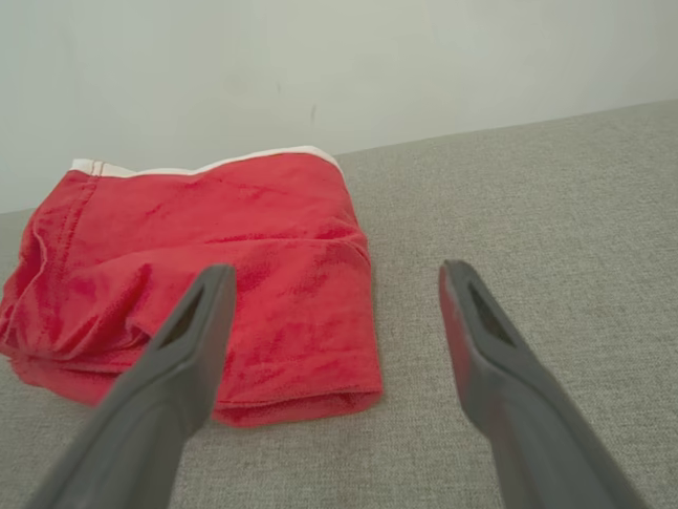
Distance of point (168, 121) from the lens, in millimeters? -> 653 millimeters
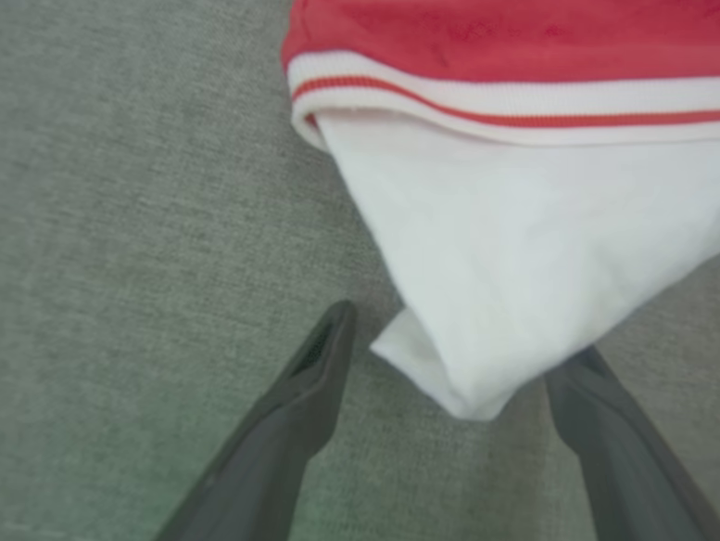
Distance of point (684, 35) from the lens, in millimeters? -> 114 millimeters
